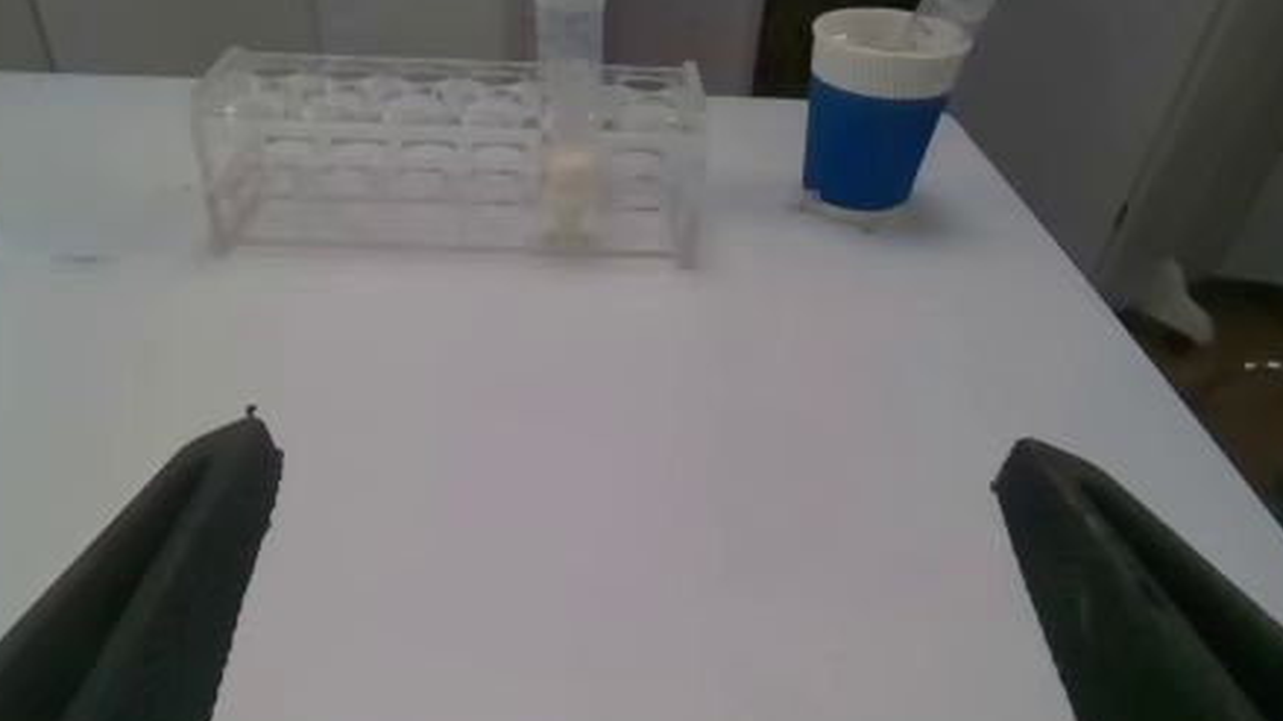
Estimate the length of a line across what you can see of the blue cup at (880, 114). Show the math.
Real size ≈ 6.5 cm
Endpoints: (808, 108), (939, 119)
Size in pixels = sqrt((939 - 808)^2 + (119 - 108)^2) = 131 px
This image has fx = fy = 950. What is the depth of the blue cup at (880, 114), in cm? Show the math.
Depth = focal length * real size / size in pixels = 950 * 6.5 / 131 = 47.1 cm
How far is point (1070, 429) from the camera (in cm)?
37.7
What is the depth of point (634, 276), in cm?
45.9
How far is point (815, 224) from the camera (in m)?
0.506
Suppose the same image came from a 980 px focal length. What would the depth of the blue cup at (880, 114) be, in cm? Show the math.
Depth = focal length * real size / size in pixels = 980 * 6.5 / 131 = 48.6 cm
